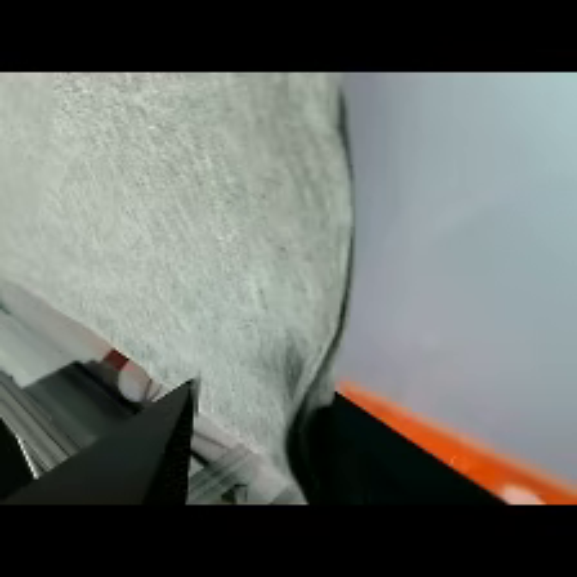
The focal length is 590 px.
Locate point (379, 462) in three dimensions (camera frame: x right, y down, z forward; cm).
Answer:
(3.3, 3.6, 14.9)

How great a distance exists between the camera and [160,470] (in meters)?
0.152

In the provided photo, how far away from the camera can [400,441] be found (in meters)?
0.160

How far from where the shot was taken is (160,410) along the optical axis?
0.548 feet

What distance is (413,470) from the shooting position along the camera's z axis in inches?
5.64

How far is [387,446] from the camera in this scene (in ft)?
0.512

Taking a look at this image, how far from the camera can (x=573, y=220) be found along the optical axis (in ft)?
0.425

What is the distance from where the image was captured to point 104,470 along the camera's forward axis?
0.426 ft

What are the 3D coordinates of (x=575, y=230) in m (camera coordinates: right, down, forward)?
(0.071, -0.020, 0.130)

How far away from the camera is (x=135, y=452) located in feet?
0.460

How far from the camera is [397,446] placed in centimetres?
15.6

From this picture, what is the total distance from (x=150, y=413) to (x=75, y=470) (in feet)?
0.123

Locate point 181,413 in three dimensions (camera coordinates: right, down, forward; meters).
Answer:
(-0.020, 0.027, 0.173)
